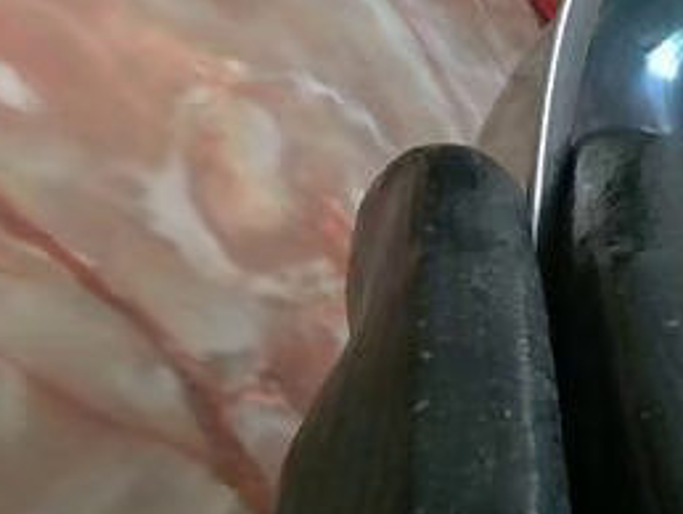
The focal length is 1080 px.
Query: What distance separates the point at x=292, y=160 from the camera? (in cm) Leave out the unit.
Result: 38.2
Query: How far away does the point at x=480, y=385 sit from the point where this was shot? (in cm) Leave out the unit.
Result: 6.3
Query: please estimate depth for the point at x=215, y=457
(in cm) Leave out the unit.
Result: 26.1
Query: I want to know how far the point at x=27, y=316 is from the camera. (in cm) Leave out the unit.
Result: 23.8
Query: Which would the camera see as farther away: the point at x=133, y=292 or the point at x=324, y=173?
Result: point at x=324, y=173
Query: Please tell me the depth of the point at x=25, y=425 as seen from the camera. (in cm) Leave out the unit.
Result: 22.1
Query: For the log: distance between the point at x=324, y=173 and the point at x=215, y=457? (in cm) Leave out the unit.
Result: 15.9
